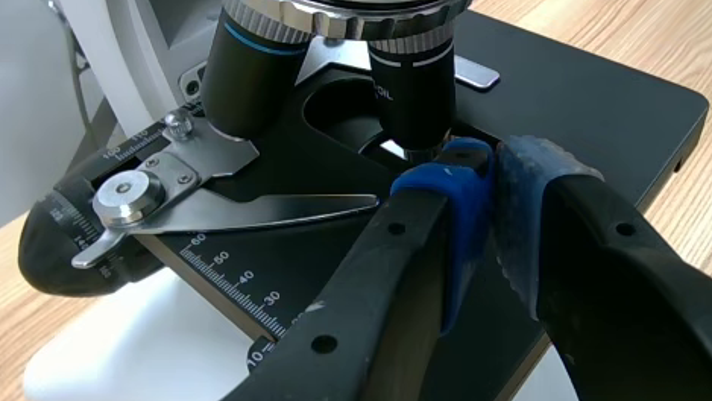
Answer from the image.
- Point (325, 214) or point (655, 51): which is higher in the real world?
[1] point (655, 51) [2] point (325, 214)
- 2
